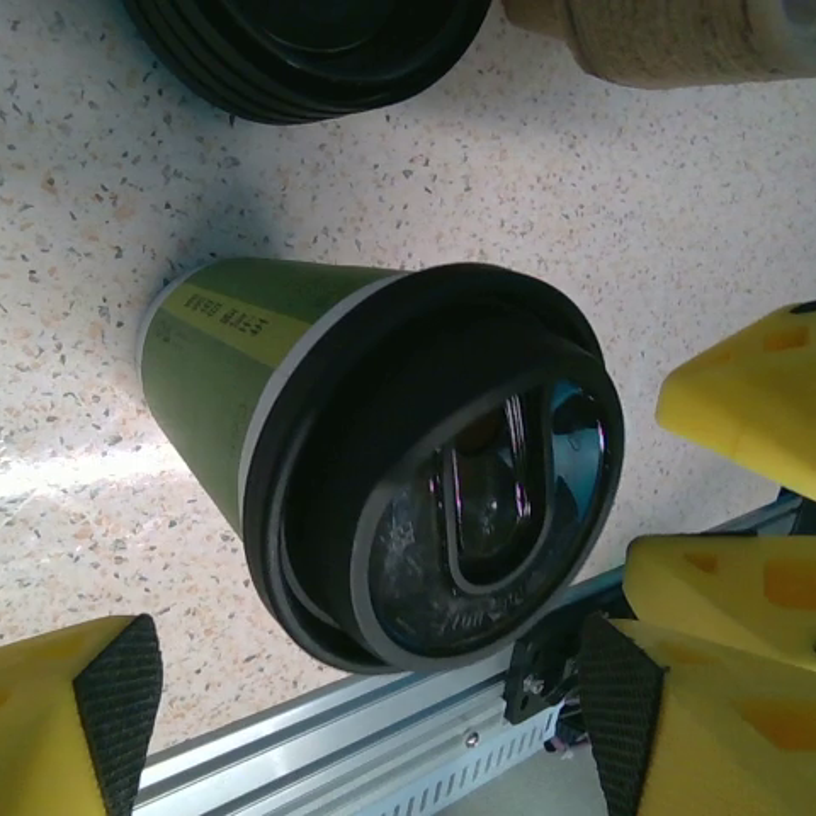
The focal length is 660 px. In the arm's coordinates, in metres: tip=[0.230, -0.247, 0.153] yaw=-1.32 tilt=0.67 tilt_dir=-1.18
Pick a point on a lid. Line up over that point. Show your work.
Lid: pixel (437, 493)
Spot straight below the gripper: (265, 554)
Error right in the picture ≈ 0.028 m
Error up in the picture ≈ 0.008 m
Picture right, in the arm's axes = (cos(yaw), sin(yaw)) = (cos(-1.32), sin(-1.32)) = (0.248, -0.969)
Picture up, in the arm's axes = (-sin(yaw), cos(yaw)) = (0.969, 0.248)
Move = error right · picture right + error up · picture up = 0.028 · (0.248, -0.969) + 0.008 · (0.969, 0.248) = (0.015, -0.025) m
New position = tip + move = (0.230, -0.247) + (0.015, -0.025) = (0.245, -0.272) m
Length of the move = √(0.015² + (-0.025)²) = 0.029 m
Lined up before moving (within 0.02 m)? 0.029 ≥ 0.02, so no
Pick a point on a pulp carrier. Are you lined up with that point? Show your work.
Pulp carrier: pixel (701, 41)
Spot straight below the gripper: (265, 554)
Error right in the picture ≈ 0.158 m
Error up in the picture ≈ 0.093 m
Picture right, in the arm's axes = (cos(yaw), sin(yaw)) = (cos(-1.32), sin(-1.32)) = (0.248, -0.969)
Picture up, in the arm's axes = (-sin(yaw), cos(yaw)) = (0.969, 0.248)
Move = error right · picture right + error up · picture up = 0.158 · (0.248, -0.969) + 0.093 · (0.969, 0.248) = (0.129, -0.130) m
New position = tip + move = (0.230, -0.247) + (0.129, -0.130) = (0.359, -0.377) m
Length of the move = √(0.129² + (-0.130)²) = 0.183 m
Lined up (within 0.02 m)? 0.183 ≥ 0.02, so no
